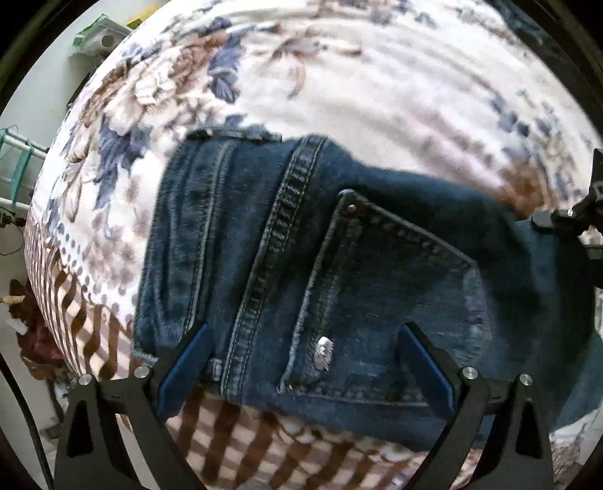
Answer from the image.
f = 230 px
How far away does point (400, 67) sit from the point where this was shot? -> 159 millimeters
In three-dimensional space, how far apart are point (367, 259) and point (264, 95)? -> 167 millimeters
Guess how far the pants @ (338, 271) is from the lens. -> 109 millimeters
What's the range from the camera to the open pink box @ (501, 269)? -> There isn't an open pink box in this view.
